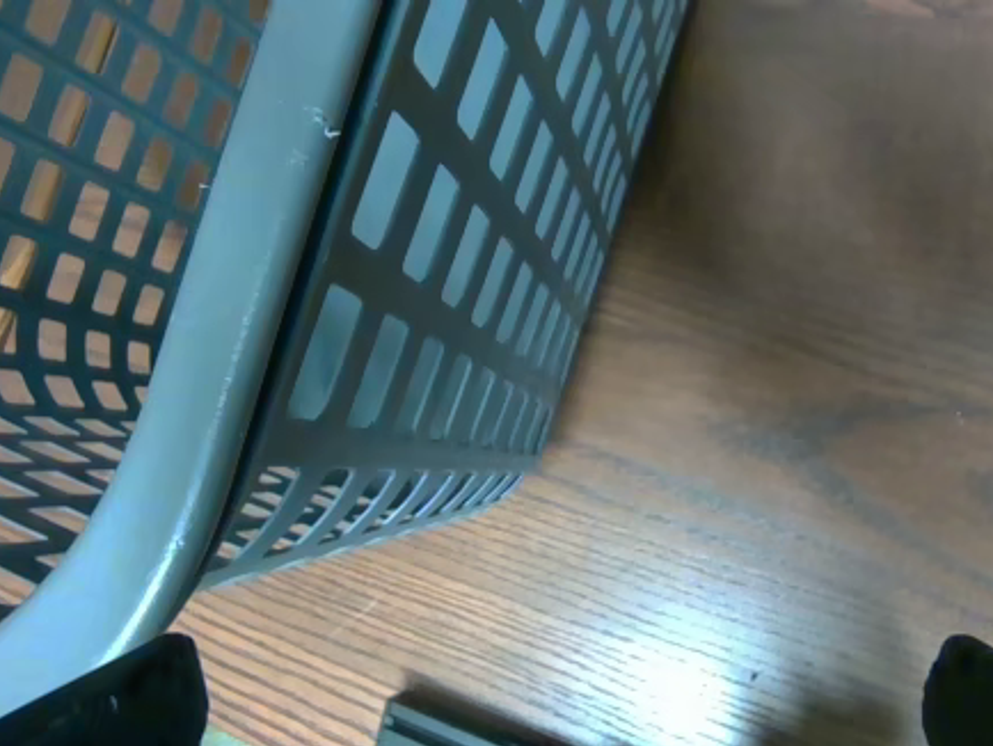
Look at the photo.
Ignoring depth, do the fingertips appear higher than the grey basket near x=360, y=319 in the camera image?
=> No.
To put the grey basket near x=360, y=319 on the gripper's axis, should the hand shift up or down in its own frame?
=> Up.
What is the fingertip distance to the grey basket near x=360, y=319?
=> 78 millimeters.
